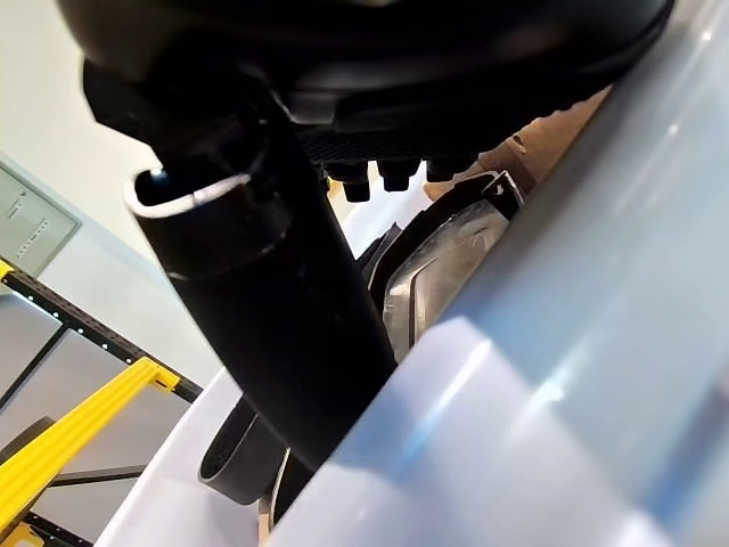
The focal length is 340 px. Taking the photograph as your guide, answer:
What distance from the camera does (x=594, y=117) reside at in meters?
0.07

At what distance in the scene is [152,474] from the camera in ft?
0.97

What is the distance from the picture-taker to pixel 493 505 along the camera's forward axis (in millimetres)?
52

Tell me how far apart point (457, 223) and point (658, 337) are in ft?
0.70

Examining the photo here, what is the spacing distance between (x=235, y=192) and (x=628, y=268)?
0.06 m

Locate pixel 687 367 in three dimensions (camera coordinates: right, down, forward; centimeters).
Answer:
(5.3, 1.4, 5.5)

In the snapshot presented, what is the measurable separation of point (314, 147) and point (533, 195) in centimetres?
4.5

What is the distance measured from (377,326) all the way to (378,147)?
0.04 metres

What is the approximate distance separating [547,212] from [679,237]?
2.1 centimetres

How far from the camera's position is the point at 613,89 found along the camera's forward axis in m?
0.07

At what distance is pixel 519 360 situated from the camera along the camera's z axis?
0.06 m

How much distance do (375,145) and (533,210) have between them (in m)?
0.03

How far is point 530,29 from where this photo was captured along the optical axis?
0.144 feet

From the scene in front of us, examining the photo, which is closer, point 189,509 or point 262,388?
point 262,388

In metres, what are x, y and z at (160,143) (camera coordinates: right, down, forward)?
(-0.030, -0.020, 0.051)

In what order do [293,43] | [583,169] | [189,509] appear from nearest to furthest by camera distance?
[293,43], [583,169], [189,509]

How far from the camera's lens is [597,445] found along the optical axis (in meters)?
0.05

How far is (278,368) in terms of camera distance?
0.06 metres

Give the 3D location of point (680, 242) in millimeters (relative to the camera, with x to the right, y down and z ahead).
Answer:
(53, -7, 57)

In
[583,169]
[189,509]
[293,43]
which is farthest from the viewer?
[189,509]

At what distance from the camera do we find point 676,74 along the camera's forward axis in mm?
60
